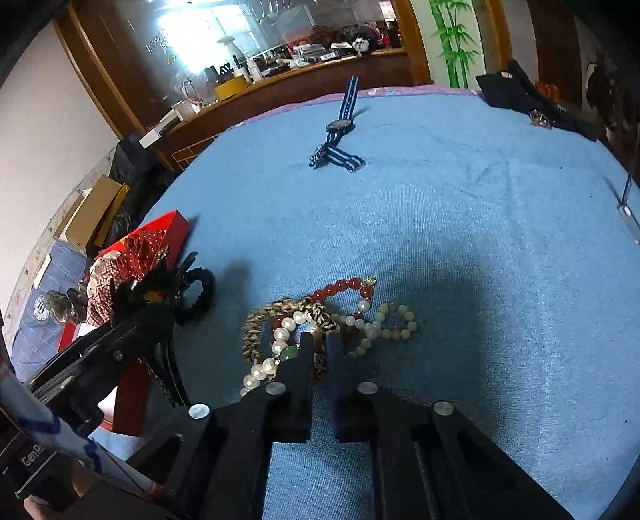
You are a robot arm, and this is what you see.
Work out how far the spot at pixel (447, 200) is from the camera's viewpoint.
Approximately 7.1 inches.
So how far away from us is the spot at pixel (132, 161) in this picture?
Approximately 35.7 inches.
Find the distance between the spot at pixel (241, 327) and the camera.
Approximately 6.9 inches.
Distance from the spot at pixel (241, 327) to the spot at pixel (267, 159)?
Approximately 10.4 inches.
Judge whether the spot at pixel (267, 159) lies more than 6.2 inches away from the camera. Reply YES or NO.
YES.
